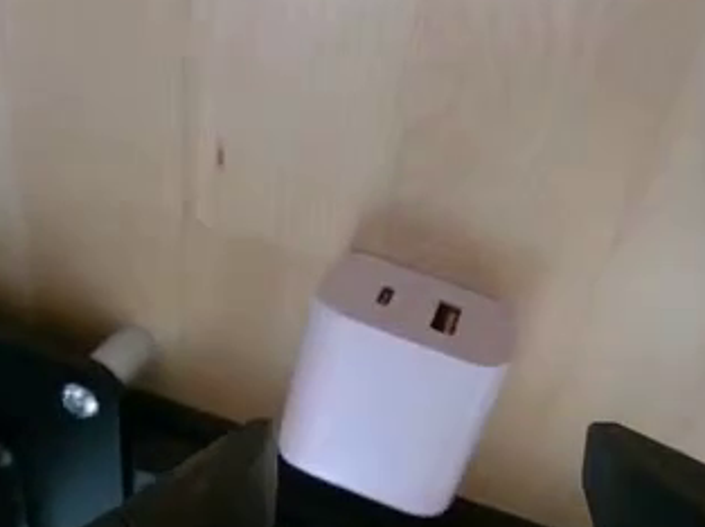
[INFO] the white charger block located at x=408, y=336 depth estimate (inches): 6
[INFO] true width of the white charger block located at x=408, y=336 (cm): 4
